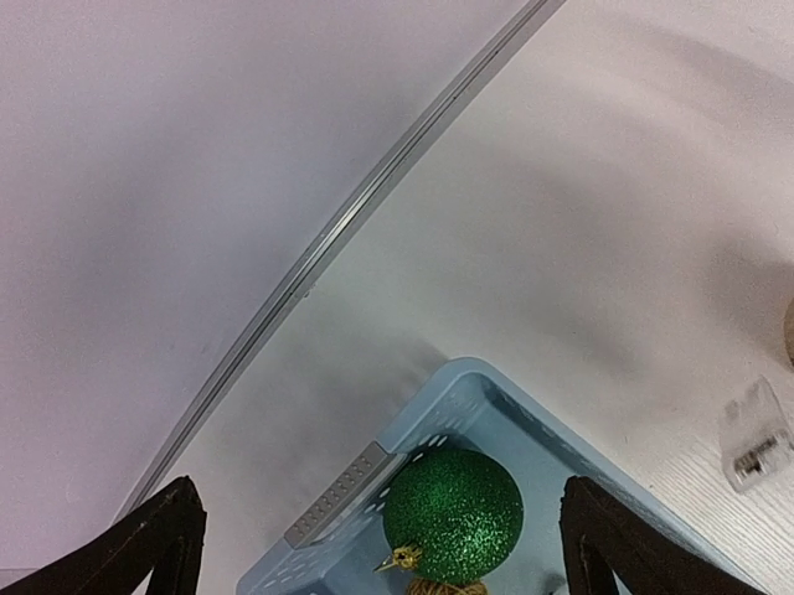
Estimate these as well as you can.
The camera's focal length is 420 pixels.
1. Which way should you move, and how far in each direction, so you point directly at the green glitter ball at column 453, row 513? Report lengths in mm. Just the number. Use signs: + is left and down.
(-33, 88)
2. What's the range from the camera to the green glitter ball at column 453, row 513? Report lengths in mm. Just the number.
183
